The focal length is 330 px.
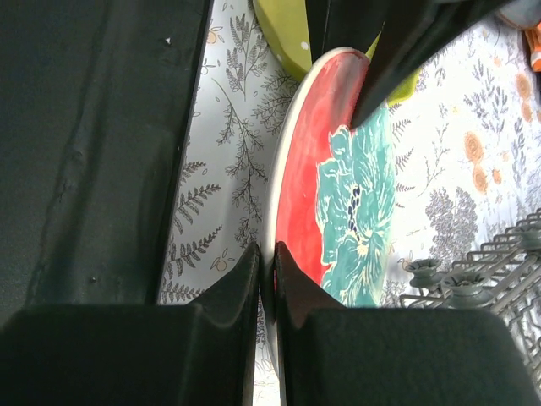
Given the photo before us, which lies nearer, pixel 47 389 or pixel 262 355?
pixel 47 389

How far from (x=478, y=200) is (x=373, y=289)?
208mm

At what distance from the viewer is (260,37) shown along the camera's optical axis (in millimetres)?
277

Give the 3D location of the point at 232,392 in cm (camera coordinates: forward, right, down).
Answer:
(6.1, -0.7, 3.4)

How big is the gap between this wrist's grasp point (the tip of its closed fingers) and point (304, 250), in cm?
4.6

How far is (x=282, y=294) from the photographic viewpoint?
0.09 m

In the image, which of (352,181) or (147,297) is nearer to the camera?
(147,297)

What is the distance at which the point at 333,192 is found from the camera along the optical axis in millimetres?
221

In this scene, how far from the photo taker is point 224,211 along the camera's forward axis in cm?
24.1

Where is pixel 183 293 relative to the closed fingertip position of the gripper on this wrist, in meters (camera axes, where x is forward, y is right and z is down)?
(0.071, -0.056, 0.038)

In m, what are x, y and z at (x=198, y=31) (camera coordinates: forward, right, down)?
(0.253, -0.056, -0.134)

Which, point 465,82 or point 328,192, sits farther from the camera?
point 465,82

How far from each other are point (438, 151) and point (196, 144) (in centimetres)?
27.3

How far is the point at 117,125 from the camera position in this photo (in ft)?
0.71

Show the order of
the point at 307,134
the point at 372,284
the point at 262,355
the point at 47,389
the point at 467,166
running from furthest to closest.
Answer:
the point at 467,166
the point at 372,284
the point at 262,355
the point at 307,134
the point at 47,389

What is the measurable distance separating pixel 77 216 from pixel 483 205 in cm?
41.9

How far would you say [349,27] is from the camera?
0.578ft

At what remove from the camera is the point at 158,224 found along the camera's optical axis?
21.9cm

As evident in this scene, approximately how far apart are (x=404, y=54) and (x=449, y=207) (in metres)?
0.25

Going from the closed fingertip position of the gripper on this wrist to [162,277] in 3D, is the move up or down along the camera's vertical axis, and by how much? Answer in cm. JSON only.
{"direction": "down", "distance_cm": 2.7}

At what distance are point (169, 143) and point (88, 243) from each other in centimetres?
8.3

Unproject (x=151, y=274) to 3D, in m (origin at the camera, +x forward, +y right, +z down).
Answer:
(0.213, -0.077, 0.044)

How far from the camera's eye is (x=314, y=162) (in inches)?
7.36

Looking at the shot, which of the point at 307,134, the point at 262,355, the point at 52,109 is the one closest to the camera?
the point at 307,134

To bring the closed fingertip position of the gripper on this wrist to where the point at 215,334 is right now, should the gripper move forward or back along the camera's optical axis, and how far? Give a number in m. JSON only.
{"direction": "back", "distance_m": 0.106}

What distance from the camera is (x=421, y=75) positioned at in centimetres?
37.2

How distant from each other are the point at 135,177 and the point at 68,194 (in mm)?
40
